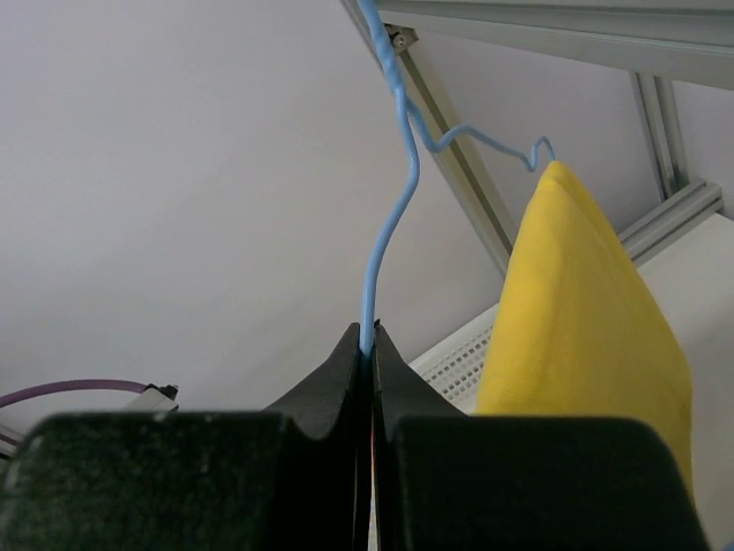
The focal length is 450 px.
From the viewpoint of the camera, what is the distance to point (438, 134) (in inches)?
18.18

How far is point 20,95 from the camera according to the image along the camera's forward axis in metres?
0.429

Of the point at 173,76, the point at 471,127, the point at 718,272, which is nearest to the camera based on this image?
the point at 173,76

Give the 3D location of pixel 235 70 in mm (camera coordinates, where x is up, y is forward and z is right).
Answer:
(213, 456, -140)

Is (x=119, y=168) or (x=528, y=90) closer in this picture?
(x=119, y=168)

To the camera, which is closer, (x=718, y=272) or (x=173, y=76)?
(x=173, y=76)

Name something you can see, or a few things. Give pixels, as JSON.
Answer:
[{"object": "blue wire hanger", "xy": [390, 218]}]

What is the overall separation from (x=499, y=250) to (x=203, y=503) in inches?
21.84

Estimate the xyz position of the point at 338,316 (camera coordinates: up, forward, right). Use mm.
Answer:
(-55, 657, -49)

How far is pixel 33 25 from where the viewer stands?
1.320 feet

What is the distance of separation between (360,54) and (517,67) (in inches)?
7.67

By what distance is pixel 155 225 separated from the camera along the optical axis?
0.527 metres

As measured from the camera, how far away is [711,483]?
17.01 inches

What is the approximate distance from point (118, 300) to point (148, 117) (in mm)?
240

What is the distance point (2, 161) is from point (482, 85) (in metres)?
0.525

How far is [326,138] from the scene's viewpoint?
1.682 ft

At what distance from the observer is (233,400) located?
27.61 inches

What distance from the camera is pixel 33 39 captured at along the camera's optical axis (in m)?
0.408
